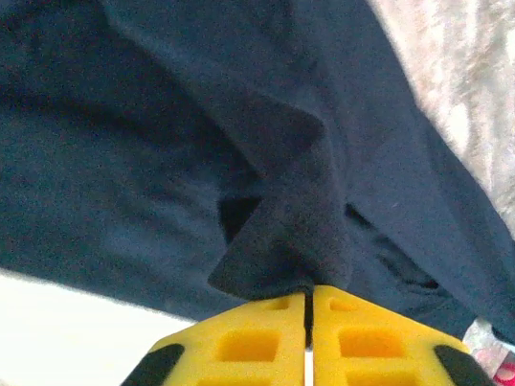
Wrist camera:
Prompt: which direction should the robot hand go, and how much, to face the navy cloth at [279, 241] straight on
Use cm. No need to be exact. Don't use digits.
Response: one centimetre left; one centimetre up

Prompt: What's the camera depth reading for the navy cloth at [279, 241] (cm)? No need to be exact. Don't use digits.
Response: ten centimetres

